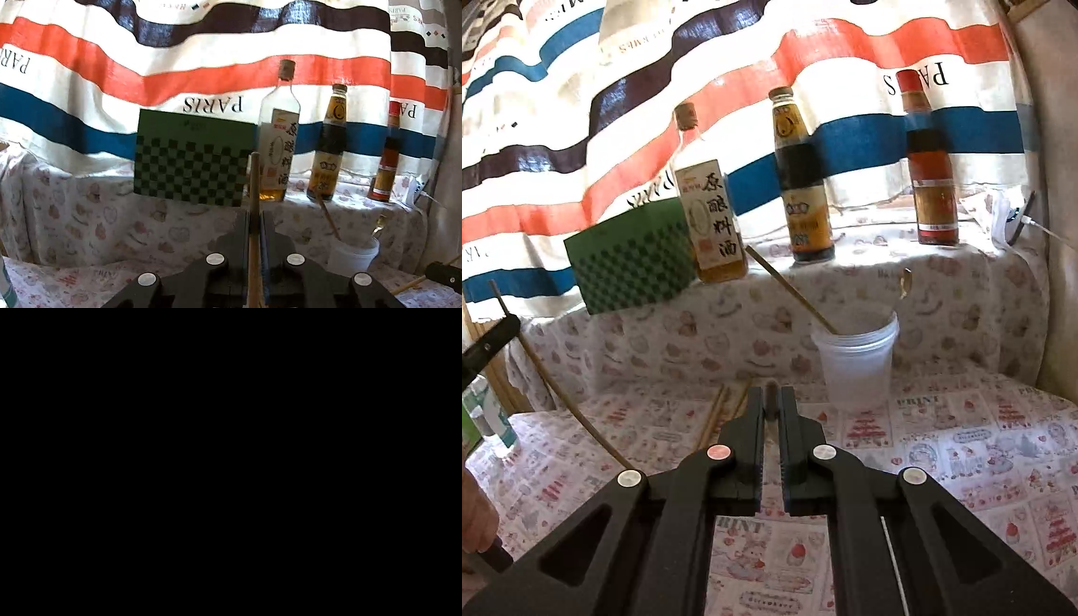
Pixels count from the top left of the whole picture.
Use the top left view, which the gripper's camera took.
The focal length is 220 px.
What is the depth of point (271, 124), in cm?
35.9
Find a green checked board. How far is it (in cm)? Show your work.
Position in the image: (191, 164)
Edge pixels: (188, 201), (199, 115)
Apparent size = √((199 − 188)² + (201 − 115)²) = 87 px
Physical size ≈ 13.0 cm
Distance from the camera = focal length × physical size / apparent size = 220 × 13.0 / 87 = 32.9 cm
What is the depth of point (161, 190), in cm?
31.3
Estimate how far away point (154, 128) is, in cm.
29.4
